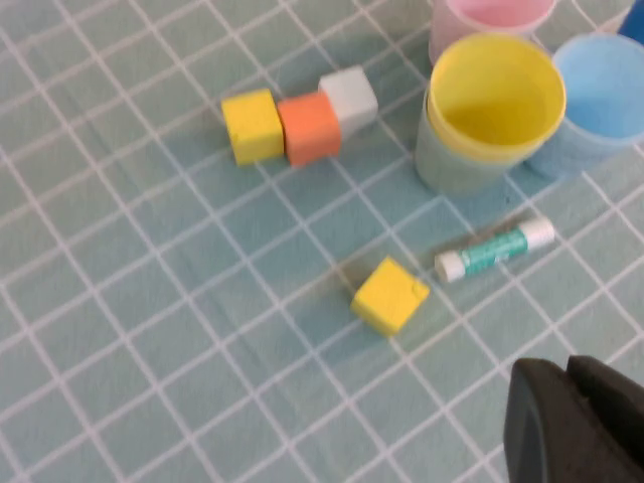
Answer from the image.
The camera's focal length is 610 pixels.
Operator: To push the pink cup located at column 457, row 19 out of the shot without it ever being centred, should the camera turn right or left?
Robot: left
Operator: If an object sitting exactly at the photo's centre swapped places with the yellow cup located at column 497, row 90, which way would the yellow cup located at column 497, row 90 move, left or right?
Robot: left
